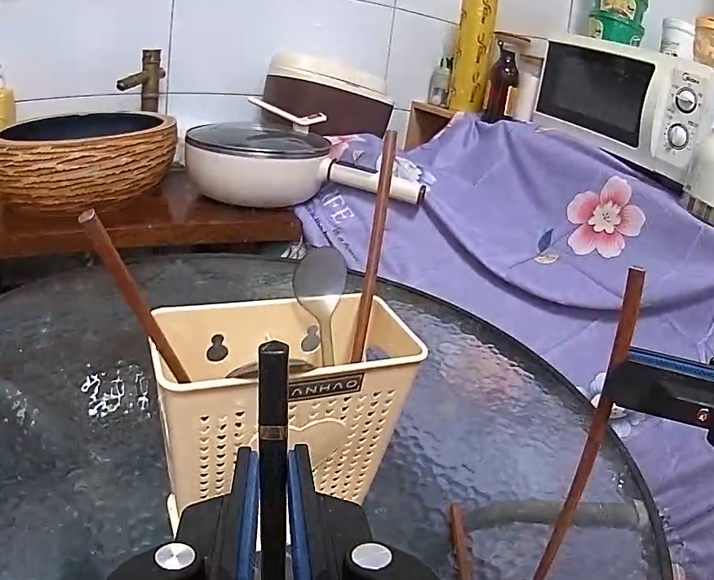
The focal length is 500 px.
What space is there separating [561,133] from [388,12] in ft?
1.92

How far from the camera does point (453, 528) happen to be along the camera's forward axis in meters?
0.34

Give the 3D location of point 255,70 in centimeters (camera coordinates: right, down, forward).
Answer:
(-23.8, -56.4, 117.2)

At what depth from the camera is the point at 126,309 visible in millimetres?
540

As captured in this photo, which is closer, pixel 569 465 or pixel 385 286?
pixel 569 465

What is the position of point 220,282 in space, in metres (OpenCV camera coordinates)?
(-0.176, -0.011, 0.634)

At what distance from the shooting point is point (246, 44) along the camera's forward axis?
113.0 centimetres

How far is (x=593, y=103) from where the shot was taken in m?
0.97

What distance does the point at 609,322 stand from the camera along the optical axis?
777mm

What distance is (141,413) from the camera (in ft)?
1.30

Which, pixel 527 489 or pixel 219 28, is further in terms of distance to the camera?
pixel 219 28

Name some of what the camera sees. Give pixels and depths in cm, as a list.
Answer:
- black chopstick (274, 403): 10.6 cm

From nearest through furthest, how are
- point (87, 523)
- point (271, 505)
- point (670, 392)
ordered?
1. point (271, 505)
2. point (670, 392)
3. point (87, 523)

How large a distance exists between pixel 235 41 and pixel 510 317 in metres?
0.91

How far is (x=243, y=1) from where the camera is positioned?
107.5 centimetres

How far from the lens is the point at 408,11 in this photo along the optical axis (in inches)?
49.96

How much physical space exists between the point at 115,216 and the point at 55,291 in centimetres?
28.1

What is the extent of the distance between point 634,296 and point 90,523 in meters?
0.35
